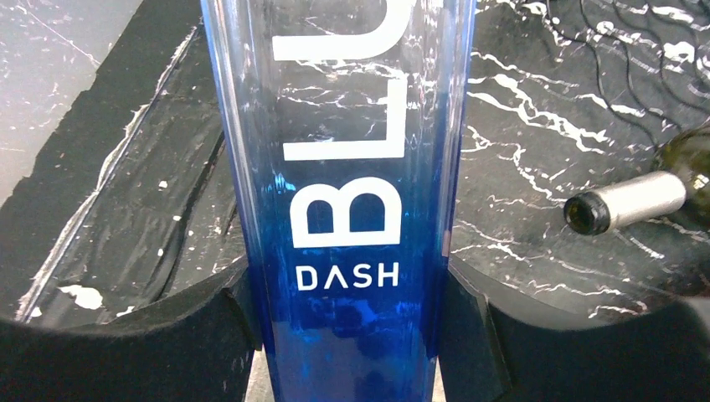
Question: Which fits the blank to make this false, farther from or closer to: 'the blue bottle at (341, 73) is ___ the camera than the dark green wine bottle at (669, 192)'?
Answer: farther from

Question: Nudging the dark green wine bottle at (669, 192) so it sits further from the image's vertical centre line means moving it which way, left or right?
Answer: right

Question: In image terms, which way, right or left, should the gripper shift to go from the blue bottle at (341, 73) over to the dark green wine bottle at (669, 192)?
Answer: right

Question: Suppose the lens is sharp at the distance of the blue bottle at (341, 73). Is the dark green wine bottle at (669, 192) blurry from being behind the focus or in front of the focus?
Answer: behind the focus

